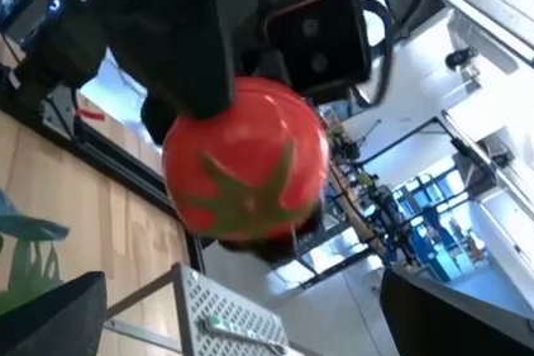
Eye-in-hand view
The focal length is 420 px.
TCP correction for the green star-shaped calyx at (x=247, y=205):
Left by 0 centimetres; up by 2 centimetres.
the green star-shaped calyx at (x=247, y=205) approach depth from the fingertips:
2 centimetres.
